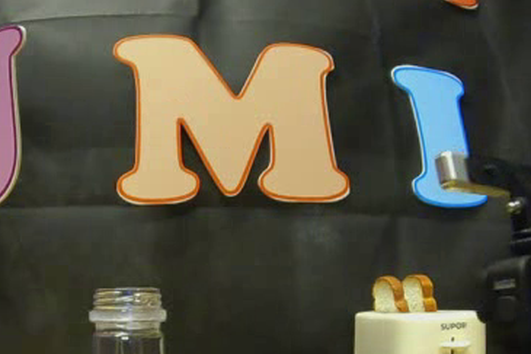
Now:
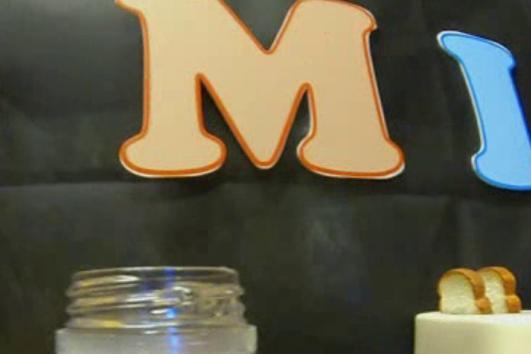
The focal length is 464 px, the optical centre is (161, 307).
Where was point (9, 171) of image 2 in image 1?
[29, 196]
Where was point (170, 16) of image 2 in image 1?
[158, 67]
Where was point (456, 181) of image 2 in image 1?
[397, 201]
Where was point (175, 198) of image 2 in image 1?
[160, 219]
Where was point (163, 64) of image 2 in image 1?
[151, 110]
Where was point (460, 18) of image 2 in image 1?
[416, 51]
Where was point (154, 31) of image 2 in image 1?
[144, 81]
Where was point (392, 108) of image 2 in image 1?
[343, 140]
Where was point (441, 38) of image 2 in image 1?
[394, 73]
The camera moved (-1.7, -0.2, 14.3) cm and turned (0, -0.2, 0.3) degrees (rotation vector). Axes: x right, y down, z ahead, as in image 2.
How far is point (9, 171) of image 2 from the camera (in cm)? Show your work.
Same point in image 1: (29, 196)
Lens distortion: too large to triangulate
Estimated depth ≈ 51.2 cm
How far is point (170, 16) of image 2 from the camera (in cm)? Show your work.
Same point in image 1: (158, 67)
Lens distortion: too large to triangulate
Estimated depth ≈ 49.7 cm
